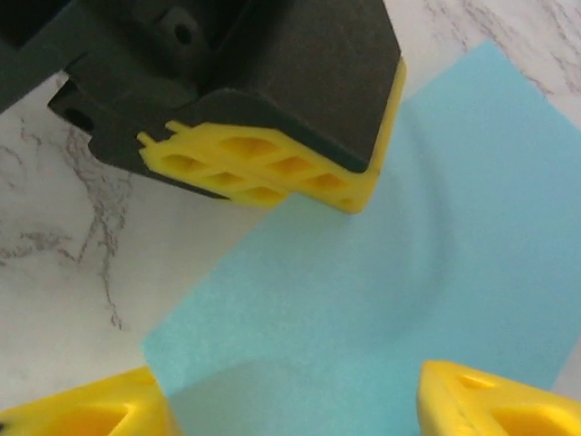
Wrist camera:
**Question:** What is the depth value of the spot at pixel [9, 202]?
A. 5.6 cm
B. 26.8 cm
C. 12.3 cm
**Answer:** C.

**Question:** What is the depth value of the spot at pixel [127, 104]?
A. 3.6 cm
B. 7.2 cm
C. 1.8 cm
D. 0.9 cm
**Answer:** B.

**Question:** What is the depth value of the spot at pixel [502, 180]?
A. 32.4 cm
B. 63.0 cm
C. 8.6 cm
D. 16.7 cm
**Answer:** D.

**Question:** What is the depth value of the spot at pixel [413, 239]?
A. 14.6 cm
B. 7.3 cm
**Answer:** A.

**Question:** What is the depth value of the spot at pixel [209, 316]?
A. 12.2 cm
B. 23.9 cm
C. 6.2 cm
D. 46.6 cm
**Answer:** A.

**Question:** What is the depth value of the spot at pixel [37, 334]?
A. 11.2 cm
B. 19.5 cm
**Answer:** A.

